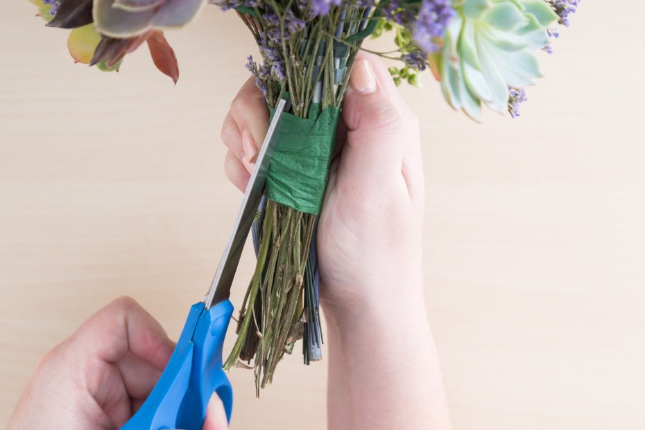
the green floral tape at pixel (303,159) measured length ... 53 millimeters
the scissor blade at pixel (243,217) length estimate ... 115 millimeters
